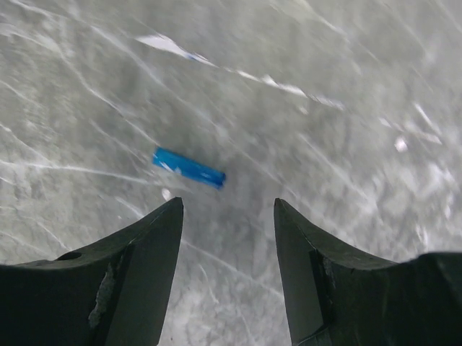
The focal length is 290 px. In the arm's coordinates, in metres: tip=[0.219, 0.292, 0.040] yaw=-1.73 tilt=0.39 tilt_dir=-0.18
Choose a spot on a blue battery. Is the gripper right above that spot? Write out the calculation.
Blue battery: pixel (174, 162)
Spot straight below the gripper: (227, 180)
Gap right in the picture: about -0.030 m
Gap up in the picture: about 0.013 m
Picture right, in the arm's axes = (cos(yaw), sin(yaw)) = (cos(-1.73), sin(-1.73)) = (-0.159, -0.987)
Picture up, in the arm's axes = (-sin(yaw), cos(yaw)) = (0.987, -0.159)
Move = gap right * picture right + gap up * picture up = -0.030 * (-0.159, -0.987) + 0.013 * (0.987, -0.159) = (0.018, 0.028) m
Goal = tip + move = (0.219, 0.292) + (0.018, 0.028) = (0.237, 0.320) m
Distance to move = sqrt(0.018^2 + 0.028^2) = 0.033 m
Lined up (within 0.02 m)? 0.033 >= 0.02, so no
